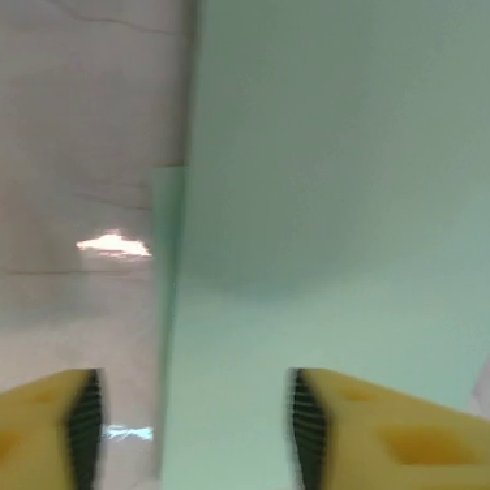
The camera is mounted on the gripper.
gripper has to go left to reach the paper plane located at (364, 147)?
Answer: no
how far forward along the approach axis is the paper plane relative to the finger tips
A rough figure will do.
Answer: approx. 36 millimeters
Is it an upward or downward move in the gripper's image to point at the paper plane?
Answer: up
